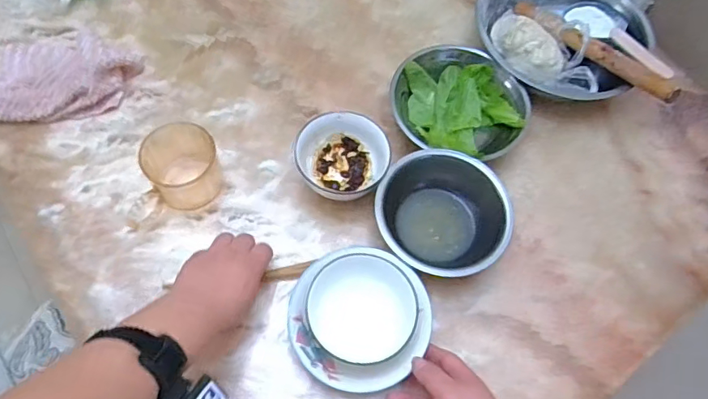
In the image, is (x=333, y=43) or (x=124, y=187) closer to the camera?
(x=124, y=187)

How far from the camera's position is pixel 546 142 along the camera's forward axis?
0.67 meters

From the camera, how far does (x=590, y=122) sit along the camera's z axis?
2.211 feet

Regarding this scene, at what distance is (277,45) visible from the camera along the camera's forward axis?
71.3cm

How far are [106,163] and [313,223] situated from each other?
270 millimetres

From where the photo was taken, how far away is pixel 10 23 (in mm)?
719

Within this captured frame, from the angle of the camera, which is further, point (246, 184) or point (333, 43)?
point (333, 43)

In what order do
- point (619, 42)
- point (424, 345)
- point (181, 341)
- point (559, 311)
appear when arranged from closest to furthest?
1. point (181, 341)
2. point (424, 345)
3. point (559, 311)
4. point (619, 42)

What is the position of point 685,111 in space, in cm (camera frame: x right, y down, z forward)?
(44.4, -11.8, 67.6)

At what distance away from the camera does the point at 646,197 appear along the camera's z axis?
24.64 inches

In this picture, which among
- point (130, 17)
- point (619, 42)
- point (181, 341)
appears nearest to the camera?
point (181, 341)

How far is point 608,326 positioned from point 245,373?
0.40 meters

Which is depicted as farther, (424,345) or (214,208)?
(214,208)

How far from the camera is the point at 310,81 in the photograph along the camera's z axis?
69.5cm

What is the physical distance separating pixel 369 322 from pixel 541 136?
35.5 cm

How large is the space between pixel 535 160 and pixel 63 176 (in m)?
0.59

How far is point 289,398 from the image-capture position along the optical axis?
0.52 m

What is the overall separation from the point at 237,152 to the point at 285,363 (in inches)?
10.46

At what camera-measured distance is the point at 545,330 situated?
1.840 ft

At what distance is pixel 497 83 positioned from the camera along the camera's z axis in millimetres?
665

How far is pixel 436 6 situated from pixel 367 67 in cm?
15.2

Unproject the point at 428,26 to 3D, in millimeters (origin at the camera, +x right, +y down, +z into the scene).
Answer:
(109, -254, 743)

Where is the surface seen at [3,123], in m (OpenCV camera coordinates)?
(-0.437, -0.094, 0.630)
